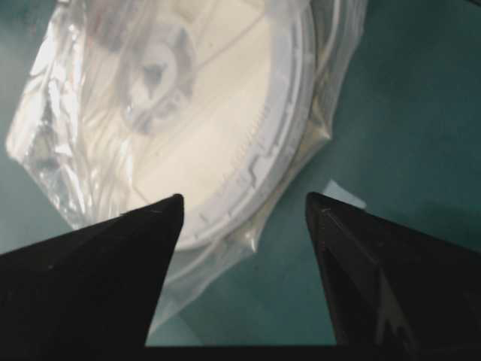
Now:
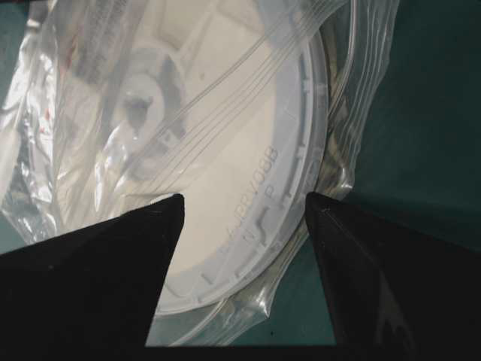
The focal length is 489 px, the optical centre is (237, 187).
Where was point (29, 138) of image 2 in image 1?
[54, 99]
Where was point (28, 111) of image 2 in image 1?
[55, 76]
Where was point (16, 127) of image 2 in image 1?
[42, 90]
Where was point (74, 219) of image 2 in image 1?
[90, 171]
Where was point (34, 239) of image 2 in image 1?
[52, 190]
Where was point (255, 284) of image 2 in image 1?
[245, 224]
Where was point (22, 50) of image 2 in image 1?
[51, 22]
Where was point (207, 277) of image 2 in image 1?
[204, 217]
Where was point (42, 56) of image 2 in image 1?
[70, 27]
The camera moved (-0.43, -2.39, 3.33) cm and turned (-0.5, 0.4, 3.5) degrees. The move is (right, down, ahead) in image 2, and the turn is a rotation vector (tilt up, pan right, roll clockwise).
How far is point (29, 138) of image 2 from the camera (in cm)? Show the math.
In image 1: (54, 99)
Lens distortion: small
Corrected for the turn = (54, 99) rotated by (0.5, -0.4, -3.5) degrees = (45, 106)
Parallax in y = 106 - 138 = -32 px
Pixels from centre = 106 - 187 = -81 px
Depth = (focal length * move down - pixels from centre * move ahead) / parallax = (489 * (-2.39) - (-81) * 3.33) / (-32) = (-1168.71 - (-269.73)) / (-32) = -898.98 / (-32) = 28.1 cm
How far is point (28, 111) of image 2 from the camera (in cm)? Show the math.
In image 1: (55, 76)
Lens distortion: small
Corrected for the turn = (55, 76) rotated by (0.5, -0.4, -3.5) degrees = (44, 83)
Parallax in y = 83 - 111 = -28 px
Pixels from centre = 83 - 187 = -104 px
Depth = (focal length * move down - pixels from centre * move ahead) / parallax = (489 * (-2.39) - (-104) * 3.33) / (-28) = (-1168.71 - (-346.32)) / (-28) = -822.39 / (-28) = 29.4 cm
